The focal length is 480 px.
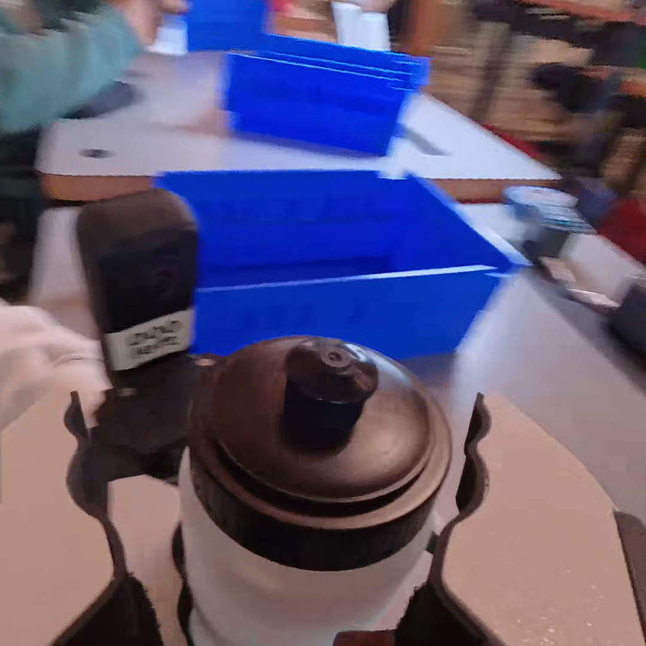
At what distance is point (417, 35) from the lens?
5.06 meters

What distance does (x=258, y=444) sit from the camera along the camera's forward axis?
0.336 feet

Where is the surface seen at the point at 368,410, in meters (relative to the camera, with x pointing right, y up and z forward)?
(0.010, -0.022, 0.114)

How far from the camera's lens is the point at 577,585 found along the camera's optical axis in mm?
70

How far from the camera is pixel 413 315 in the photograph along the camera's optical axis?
43.8 cm

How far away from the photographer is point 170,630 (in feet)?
0.42

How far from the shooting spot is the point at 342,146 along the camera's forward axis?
84.6cm

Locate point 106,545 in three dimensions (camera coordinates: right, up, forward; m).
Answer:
(-0.034, -0.035, 0.069)

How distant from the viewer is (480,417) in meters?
0.11

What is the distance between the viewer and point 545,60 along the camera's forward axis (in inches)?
165.99

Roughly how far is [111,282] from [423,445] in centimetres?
12.7

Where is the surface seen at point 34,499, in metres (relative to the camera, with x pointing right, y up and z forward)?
(-0.051, -0.031, 0.077)

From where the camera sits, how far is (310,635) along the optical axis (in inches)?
4.63
